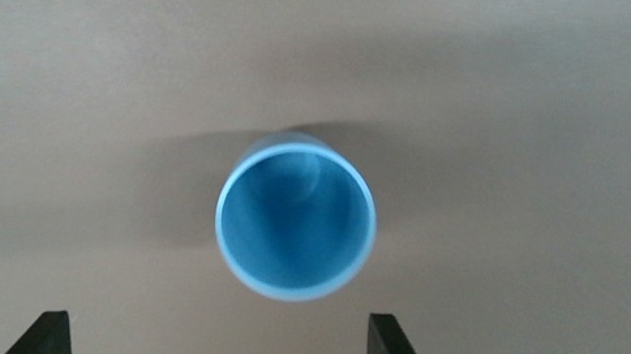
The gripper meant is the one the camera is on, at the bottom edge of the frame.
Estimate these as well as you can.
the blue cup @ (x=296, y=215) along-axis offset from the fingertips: 17.5 centimetres
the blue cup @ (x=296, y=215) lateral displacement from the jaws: 4.1 centimetres right
